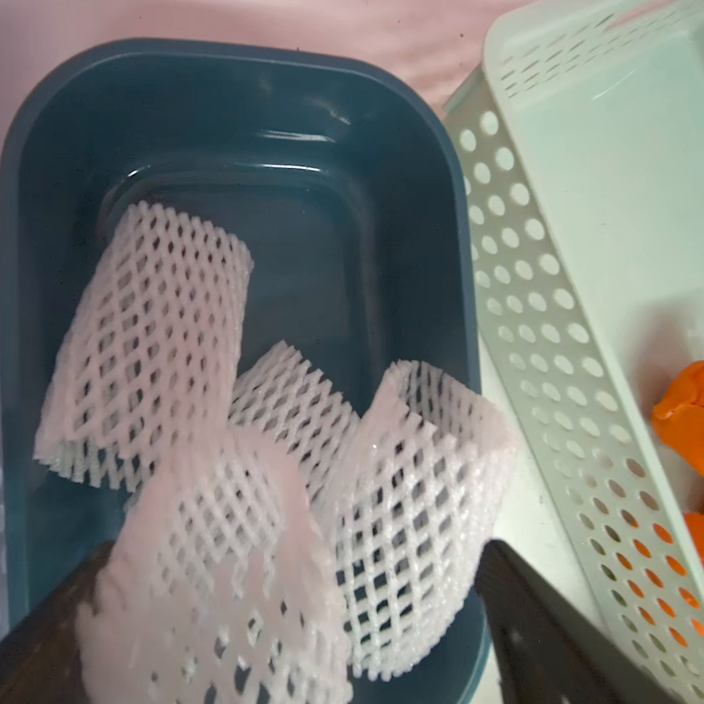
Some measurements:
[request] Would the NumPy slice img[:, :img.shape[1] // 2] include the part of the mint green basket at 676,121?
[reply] no
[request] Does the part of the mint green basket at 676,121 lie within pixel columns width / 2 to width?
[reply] yes
